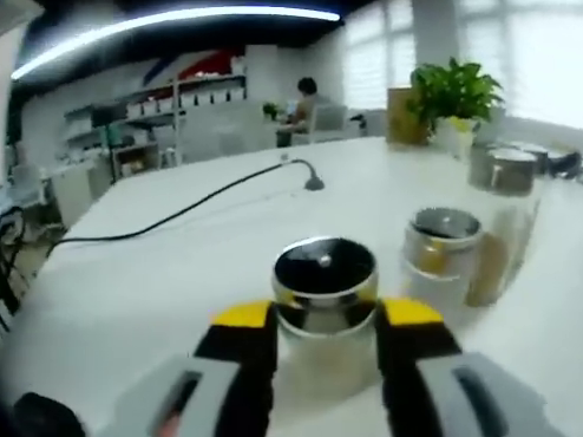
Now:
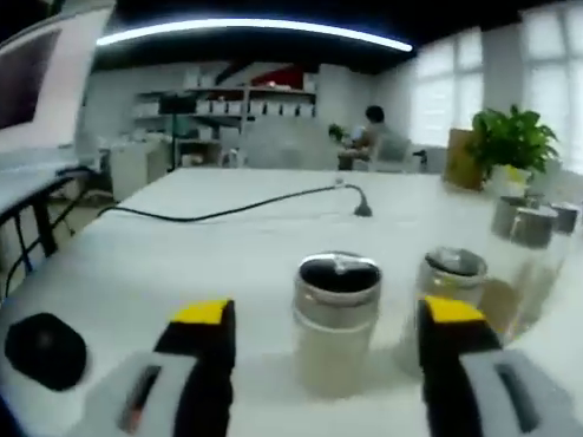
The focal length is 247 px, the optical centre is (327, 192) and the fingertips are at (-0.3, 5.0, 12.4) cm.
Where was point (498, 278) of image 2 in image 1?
[487, 232]
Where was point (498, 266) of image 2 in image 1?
[483, 219]
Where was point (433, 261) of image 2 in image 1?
[420, 226]
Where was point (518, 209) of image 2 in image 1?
[496, 157]
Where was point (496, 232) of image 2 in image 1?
[474, 183]
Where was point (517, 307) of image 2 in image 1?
[508, 257]
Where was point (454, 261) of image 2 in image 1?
[444, 223]
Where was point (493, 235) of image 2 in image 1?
[472, 187]
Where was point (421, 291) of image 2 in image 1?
[410, 261]
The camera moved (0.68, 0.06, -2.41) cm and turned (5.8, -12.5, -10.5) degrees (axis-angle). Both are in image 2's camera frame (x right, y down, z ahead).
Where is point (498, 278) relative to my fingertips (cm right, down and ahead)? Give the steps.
Same point in image 1: (487, 232)
Lens distortion: too large to triangulate
Depth ≈ 14.0 cm
Right of the camera ≈ 12.4 cm
Down from the camera ≈ 6.2 cm
From the fingertips = (right, down, depth) − fingertips = (12.4, 6.2, 14.0) − (-0.3, 5.0, 12.4) = (12.7, 1.2, 1.6) cm
Between the fingers? no
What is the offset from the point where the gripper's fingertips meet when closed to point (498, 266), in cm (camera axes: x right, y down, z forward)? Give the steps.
Same point in image 1: (483, 219)
Lens distortion: too large to triangulate
Depth ≈ 14.1 cm
Right of the camera ≈ 12.3 cm
Down from the camera ≈ 5.3 cm
From the fingertips = (right, down, depth) − fingertips = (12.3, 5.3, 14.1) − (-0.3, 5.0, 12.4) = (12.6, 0.3, 1.7) cm
Between the fingers? no
